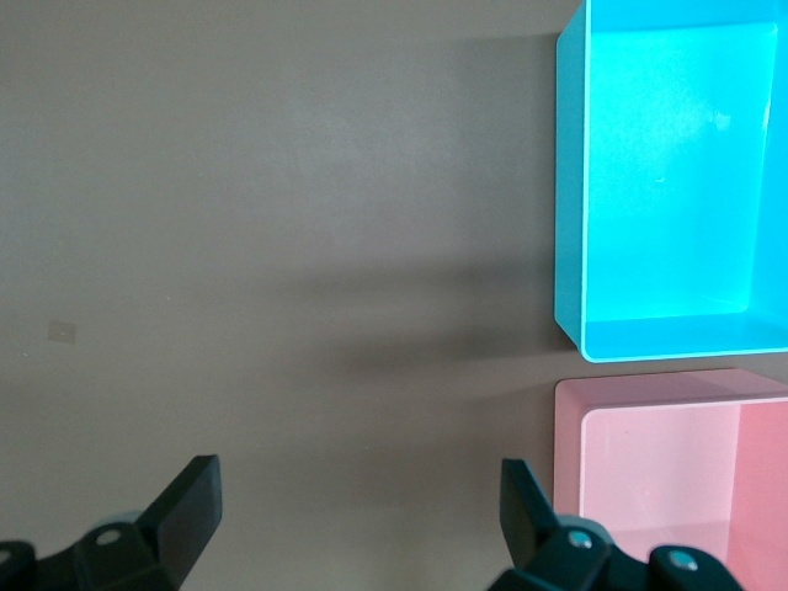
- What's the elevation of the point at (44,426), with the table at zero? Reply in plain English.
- Relative to the table, the height of the point at (44,426) is 0.0 centimeters.
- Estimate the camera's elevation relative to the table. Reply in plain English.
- The lens's height over the table is 51.5 centimeters.
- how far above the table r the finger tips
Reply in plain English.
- To bring its tips level with the table, the hand must descend 36.5 centimeters.
